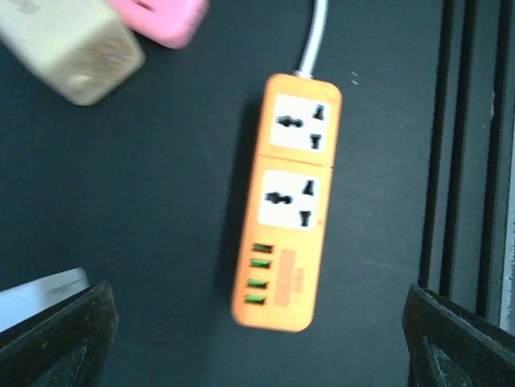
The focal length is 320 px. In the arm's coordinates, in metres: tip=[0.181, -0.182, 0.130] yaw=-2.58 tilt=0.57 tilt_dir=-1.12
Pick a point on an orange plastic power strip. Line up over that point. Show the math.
Orange plastic power strip: pixel (274, 294)
Where the gripper would land: (250, 270)
Offset right in the image ≈ 0.015 m
Offset up in the image ≈ -0.015 m
Image right, in the arm's axes = (cos(yaw), sin(yaw)) = (cos(-2.58), sin(-2.58)) = (-0.846, -0.533)
Image up, in the arm's axes = (-sin(yaw), cos(yaw)) = (0.533, -0.846)
Move = offset right × image right + offset up × image up = 0.015 × (-0.846, -0.533) + (-0.015) × (0.533, -0.846) = (-0.021, 0.005) m
Goal = tip + move = (0.181, -0.182) + (-0.021, 0.005) = (0.160, -0.177) m
Length of the move = √((-0.021)² + 0.005²) = 0.022 m
Lined up already (within 0.02 m)? 0.022 ≥ 0.02, so no
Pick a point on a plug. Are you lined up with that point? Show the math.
Plug: pixel (76, 44)
Where the gripper would land: (250, 270)
Offset right in the image ≈ -0.098 m
Offset up in the image ≈ 0.123 m
Image right, in the arm's axes = (cos(yaw), sin(yaw)) = (cos(-2.58), sin(-2.58)) = (-0.846, -0.533)
Image up, in the arm's axes = (-sin(yaw), cos(yaw)) = (0.533, -0.846)
Move = offset right × image right + offset up × image up = -0.098 × (-0.846, -0.533) + 0.123 × (0.533, -0.846) = (0.148, -0.052) m
Goal = tip + move = (0.181, -0.182) + (0.148, -0.052) = (0.329, -0.234) m
Length of the move = √(0.148² + (-0.052)²) = 0.157 m
Lined up (within 0.02 m)? 0.157 ≥ 0.02, so no
